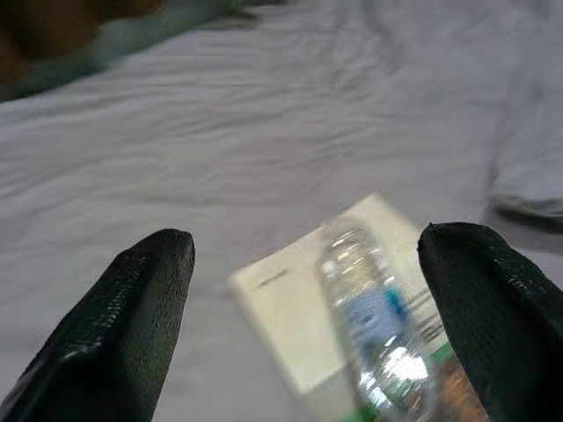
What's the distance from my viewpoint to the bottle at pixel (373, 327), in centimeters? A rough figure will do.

29 centimeters.

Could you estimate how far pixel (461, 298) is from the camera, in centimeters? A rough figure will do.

8 centimeters.

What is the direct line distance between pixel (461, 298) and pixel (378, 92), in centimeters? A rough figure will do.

58 centimeters.

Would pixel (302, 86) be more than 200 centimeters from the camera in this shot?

Nope.

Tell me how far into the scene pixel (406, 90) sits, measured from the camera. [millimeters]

593 millimeters.

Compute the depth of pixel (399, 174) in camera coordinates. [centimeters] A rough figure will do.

46 centimeters.

